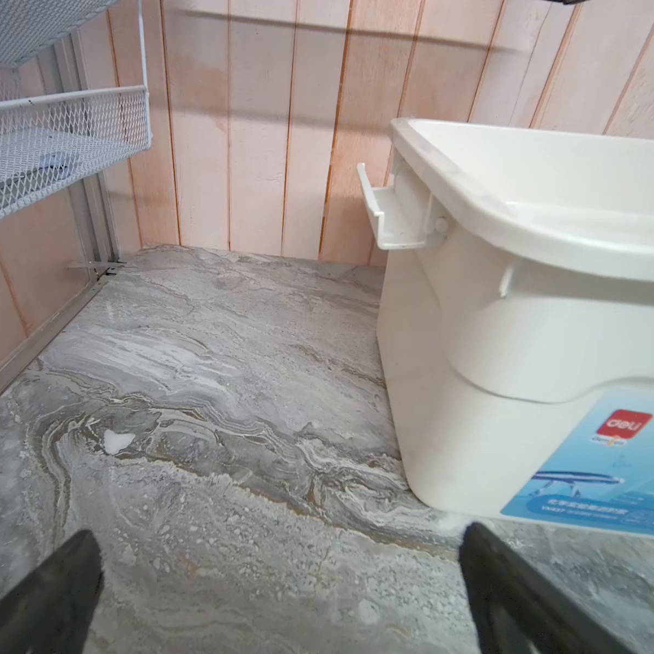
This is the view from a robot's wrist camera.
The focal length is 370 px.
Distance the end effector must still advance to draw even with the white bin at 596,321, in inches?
approximately 2.0 inches
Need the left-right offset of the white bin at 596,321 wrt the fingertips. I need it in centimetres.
right 11.0 centimetres
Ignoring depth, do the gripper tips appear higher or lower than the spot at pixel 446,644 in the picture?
higher
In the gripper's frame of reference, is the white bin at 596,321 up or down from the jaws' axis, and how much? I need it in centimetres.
up 3.7 centimetres
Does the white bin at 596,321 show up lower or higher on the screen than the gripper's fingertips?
higher
